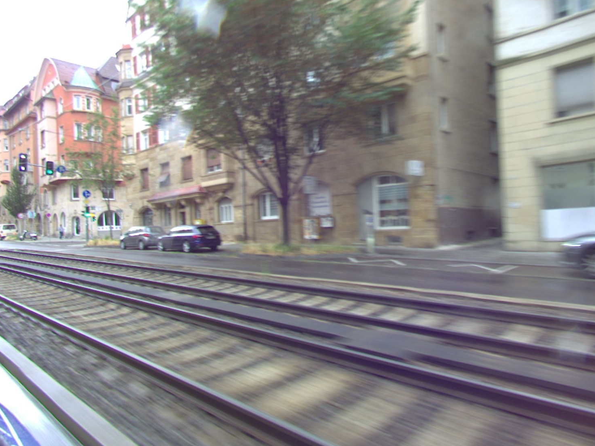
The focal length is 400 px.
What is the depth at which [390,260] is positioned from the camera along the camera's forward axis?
575 inches

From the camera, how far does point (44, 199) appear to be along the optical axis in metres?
56.6

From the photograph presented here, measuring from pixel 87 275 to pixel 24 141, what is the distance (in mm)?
60312

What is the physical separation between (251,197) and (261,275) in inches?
559

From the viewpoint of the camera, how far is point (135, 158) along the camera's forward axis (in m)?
36.6

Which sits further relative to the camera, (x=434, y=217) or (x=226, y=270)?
(x=434, y=217)

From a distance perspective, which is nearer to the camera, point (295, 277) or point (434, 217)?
point (295, 277)

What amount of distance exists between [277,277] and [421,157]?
947cm

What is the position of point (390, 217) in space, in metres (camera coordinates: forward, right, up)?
(18.44, 4.31, 0.24)

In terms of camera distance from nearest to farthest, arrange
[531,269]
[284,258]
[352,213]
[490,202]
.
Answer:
1. [531,269]
2. [284,258]
3. [352,213]
4. [490,202]

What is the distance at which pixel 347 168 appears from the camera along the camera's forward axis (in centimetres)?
1967

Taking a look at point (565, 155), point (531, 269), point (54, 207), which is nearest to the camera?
point (531, 269)

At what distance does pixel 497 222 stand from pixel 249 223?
14639mm

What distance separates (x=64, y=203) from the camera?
165ft

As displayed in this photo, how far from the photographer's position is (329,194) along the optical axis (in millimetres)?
20973

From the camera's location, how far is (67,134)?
4940cm

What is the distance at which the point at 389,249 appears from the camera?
17.6 meters

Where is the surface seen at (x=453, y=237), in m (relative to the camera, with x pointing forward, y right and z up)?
(17.91, 7.09, -0.63)

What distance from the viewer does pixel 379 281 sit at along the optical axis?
9.90 m

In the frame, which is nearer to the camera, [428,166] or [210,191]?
[428,166]

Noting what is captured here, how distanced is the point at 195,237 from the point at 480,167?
15205mm

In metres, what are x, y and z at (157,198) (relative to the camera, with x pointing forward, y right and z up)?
(32.89, -11.03, 1.91)

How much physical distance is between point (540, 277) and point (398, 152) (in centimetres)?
918
